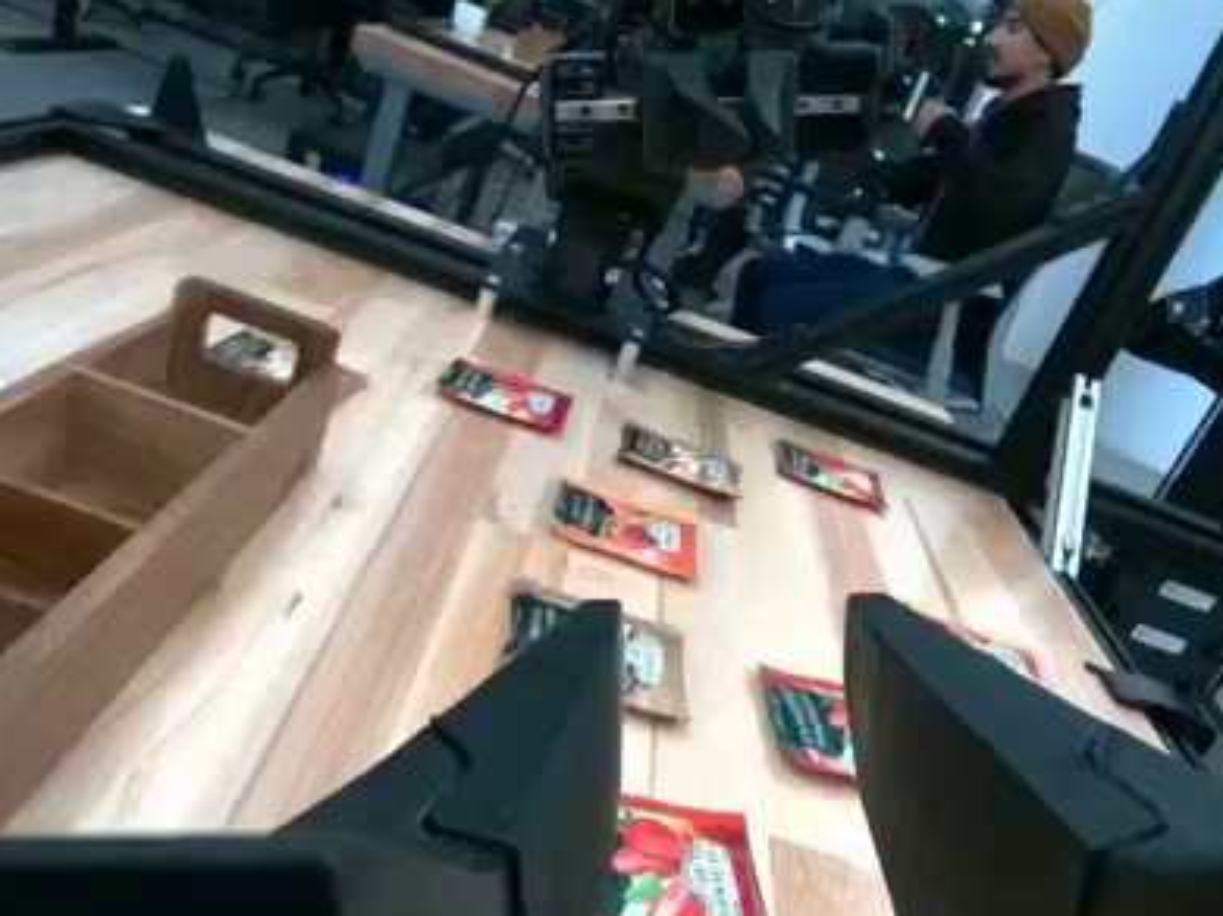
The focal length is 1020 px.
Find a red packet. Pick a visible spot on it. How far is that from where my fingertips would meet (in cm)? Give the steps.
Where the fingertips would meet: pixel (742, 649), depth: about 11.0 cm
Red packet: pixel (500, 393), depth: about 60.3 cm
Ahead = object depth - fingertip depth = 60.3 - 11.0 = 49.3 cm
Right of the fingertips: about -9.8 cm
Down from the fingertips: about -6.5 cm
Straight-line distance = sqrt(ahead^2 + right^2 + down^2) = sqrt(49.3^2 + (-9.8)^2 + (-6.5)^2) = 50.7 cm
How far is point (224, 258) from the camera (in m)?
0.635
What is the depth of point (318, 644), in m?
0.354
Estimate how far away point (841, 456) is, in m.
0.733
